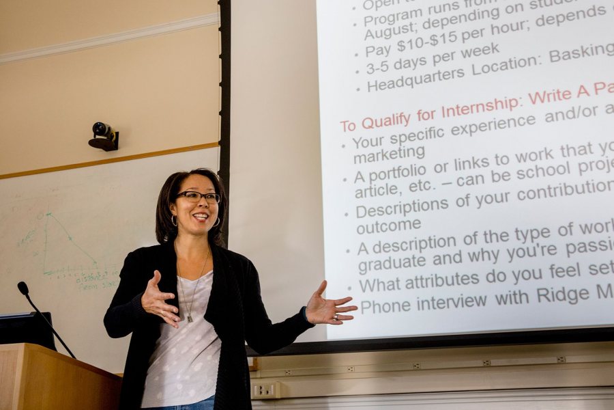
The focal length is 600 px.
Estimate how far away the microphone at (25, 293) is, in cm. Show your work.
Edges: (18, 281), (76, 358)
Physical size parallel to the image plane ≈ 30.2 cm
Apparent size = √((76 - 18)² + (358 - 281)²) = 96 px
Distance from the camera = focal length · physical size / apparent size = 600 · 30.2 / 96 = 188.8 cm
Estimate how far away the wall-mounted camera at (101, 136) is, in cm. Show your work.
Edges: (89, 140), (118, 148)
Physical size parallel to the image plane ≈ 16.0 cm
Apparent size = √((118 - 89)² + (148 - 140)²) = 30 px
Distance from the camera = focal length · physical size / apparent size = 600 · 16.0 / 30 = 320.0 cm
